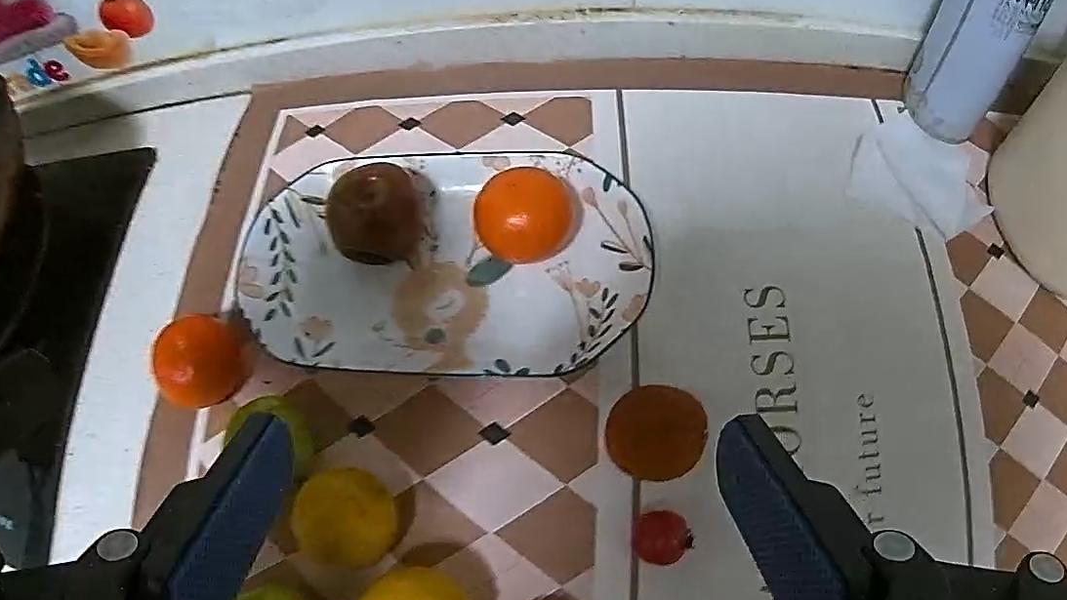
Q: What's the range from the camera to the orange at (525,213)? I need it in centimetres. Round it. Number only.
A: 36
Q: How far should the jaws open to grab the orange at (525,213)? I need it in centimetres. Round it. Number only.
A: 6
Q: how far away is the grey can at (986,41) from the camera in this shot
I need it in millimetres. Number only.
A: 318
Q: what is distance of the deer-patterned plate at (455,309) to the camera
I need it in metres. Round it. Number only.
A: 0.39
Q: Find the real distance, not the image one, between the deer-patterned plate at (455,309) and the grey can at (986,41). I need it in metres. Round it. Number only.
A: 0.44
